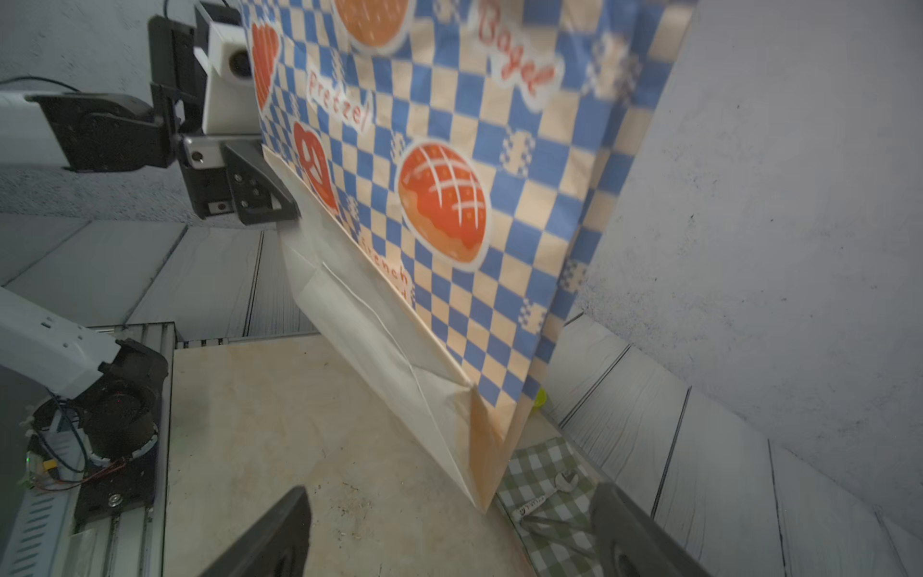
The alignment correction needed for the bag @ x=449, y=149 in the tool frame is 0.004 m to the left and 0.083 m up.
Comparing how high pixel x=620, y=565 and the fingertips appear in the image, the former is lower.
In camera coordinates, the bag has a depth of 0.118 m.
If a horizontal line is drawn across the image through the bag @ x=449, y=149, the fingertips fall below it.
